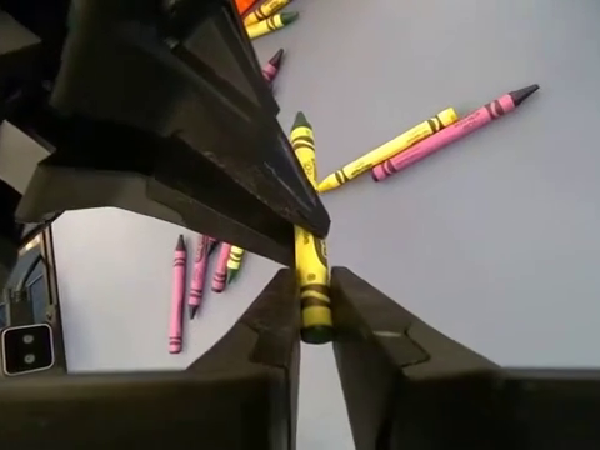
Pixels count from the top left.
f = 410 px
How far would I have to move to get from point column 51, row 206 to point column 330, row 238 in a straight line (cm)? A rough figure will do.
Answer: 18 centimeters.
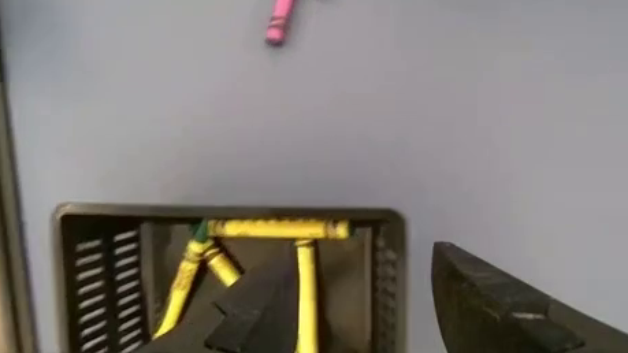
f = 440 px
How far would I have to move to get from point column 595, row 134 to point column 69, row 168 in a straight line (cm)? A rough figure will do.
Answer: 28 centimeters.
